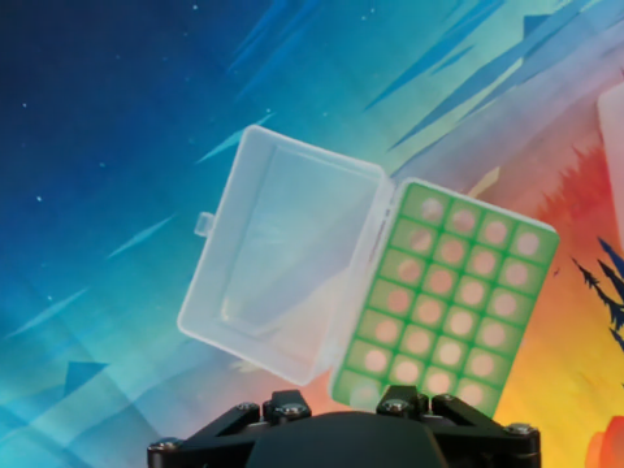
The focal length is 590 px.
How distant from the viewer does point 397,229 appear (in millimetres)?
300

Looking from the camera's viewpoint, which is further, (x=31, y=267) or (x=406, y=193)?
(x=31, y=267)

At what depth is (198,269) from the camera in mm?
345

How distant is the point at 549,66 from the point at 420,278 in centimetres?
22.4

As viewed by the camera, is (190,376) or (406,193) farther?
(190,376)

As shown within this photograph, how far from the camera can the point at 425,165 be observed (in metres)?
0.431

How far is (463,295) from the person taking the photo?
0.985 feet

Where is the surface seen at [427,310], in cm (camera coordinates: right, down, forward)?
(6.0, 4.0, 30.1)

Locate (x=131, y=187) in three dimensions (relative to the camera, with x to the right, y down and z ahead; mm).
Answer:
(-132, -34, 442)

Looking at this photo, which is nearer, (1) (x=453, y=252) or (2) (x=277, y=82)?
(1) (x=453, y=252)

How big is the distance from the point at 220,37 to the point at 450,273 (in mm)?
252

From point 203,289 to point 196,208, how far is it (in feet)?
0.334

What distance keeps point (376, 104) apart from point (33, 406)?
338 millimetres

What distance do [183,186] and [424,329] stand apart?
0.223 m

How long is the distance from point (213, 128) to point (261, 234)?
8.5 cm

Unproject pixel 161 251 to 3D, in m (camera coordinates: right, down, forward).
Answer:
(-0.111, 0.013, 0.443)

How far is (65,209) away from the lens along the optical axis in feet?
1.458

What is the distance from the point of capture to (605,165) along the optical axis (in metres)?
0.425

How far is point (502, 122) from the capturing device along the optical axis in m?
0.428

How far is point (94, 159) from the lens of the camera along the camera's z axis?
1.450ft

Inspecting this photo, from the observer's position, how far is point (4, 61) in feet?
1.448
